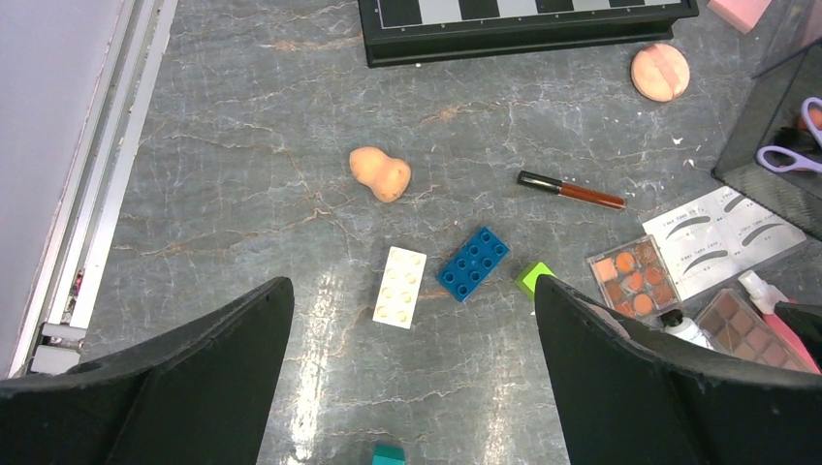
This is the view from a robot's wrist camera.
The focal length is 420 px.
How much more must the gripper move forward for its fingers to be level with the lip gloss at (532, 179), in centimetres? Format: JSON Answer: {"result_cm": 19.8}
For alignment with the lip gloss, what lateral step should the arm take, in centimetres? Format: JSON Use signs: + is left. Answer: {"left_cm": -10.8}
